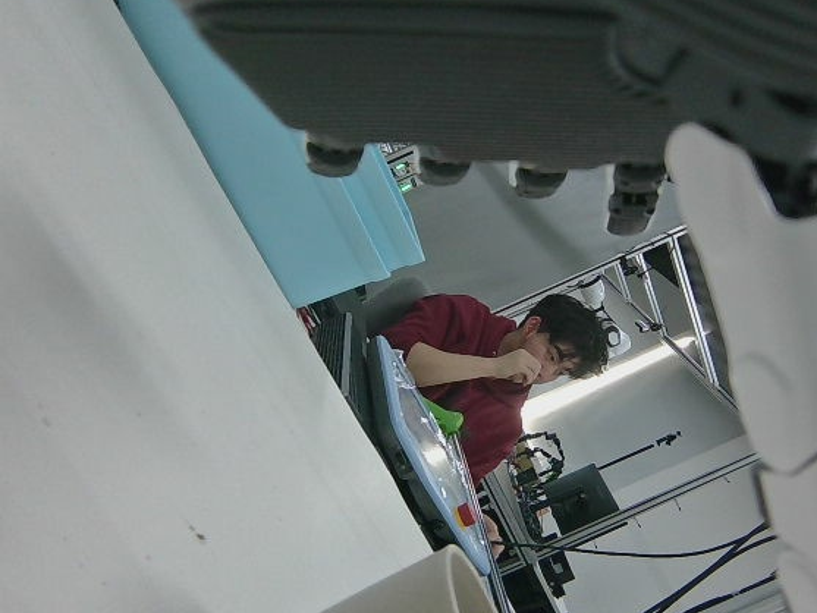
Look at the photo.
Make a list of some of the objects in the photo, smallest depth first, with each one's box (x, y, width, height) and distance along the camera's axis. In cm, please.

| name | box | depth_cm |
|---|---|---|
| light blue tray | [370, 336, 121, 240] | 83.1 |
| red emergency stop button | [455, 503, 22, 25] | 88.4 |

